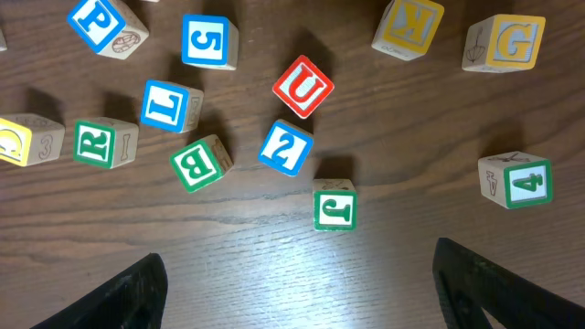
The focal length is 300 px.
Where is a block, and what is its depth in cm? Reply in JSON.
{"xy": [515, 172], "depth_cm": 19.6}
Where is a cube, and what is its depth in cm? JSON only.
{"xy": [411, 17], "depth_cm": 18.0}
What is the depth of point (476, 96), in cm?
21.7
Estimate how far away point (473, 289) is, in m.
0.074
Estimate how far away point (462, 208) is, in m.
0.235
